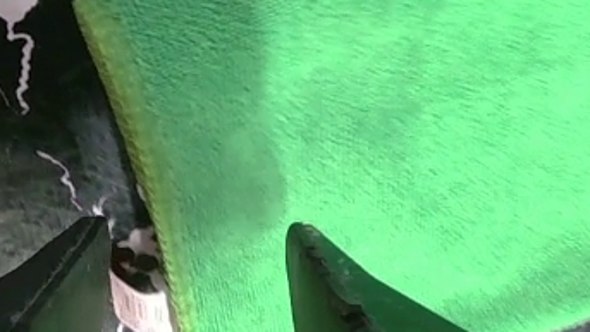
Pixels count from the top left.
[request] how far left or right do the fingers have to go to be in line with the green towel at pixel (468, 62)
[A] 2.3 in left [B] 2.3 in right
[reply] [B] 2.3 in right
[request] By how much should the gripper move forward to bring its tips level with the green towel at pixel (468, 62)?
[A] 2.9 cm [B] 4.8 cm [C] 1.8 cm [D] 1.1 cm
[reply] [A] 2.9 cm
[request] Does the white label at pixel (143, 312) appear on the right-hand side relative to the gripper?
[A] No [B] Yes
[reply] [A] No
